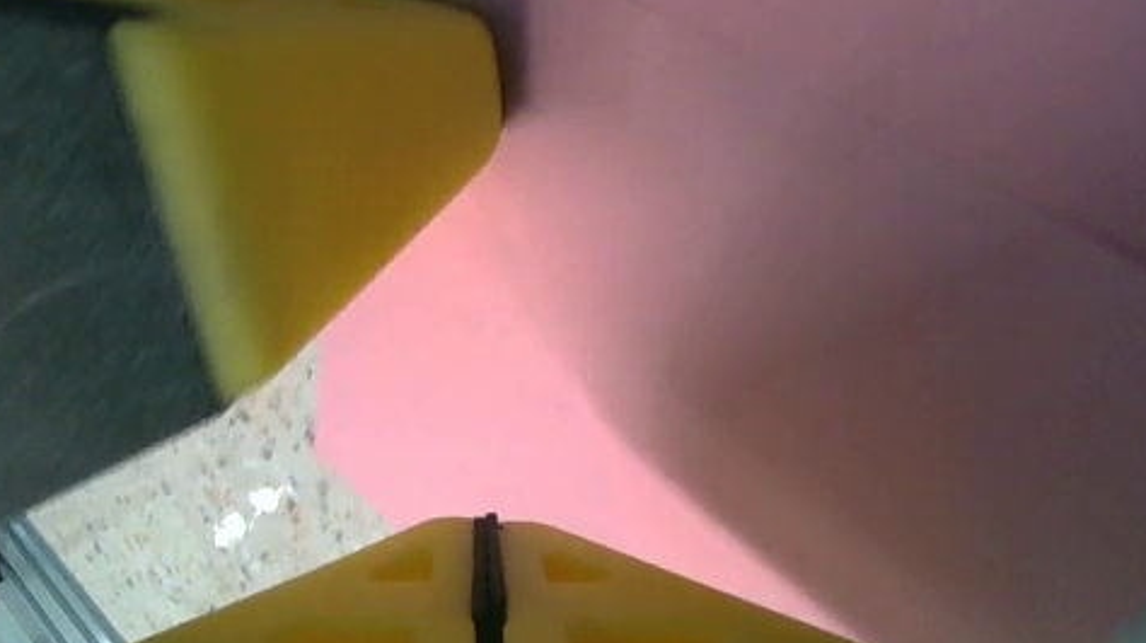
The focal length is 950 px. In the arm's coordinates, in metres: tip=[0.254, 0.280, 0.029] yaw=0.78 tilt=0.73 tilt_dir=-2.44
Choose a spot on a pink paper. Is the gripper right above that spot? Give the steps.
Pink paper: pixel (721, 332)
Spot straight below the gripper: (618, 459)
Offset right in the image ≈ 0.011 m
Offset up in the image ≈ 0.020 m
Image right, in the arm's axes = (cos(yaw), sin(yaw)) = (cos(0.78), sin(0.78)) = (0.711, 0.703)
Image up, in the arm's axes = (-sin(yaw), cos(yaw)) = (-0.703, 0.711)
Move = offset right · image right + offset up · image up = 0.011 · (0.711, 0.703) + 0.020 · (-0.703, 0.711) = (-0.006, 0.022) m
Target = tip + move = (0.254, 0.280) + (-0.006, 0.022) = (0.248, 0.302) m
Distance to move = √((-0.006)² + 0.022²) = 0.023 m
Lined up (within 0.02 m)? 0.023 ≥ 0.02, so no
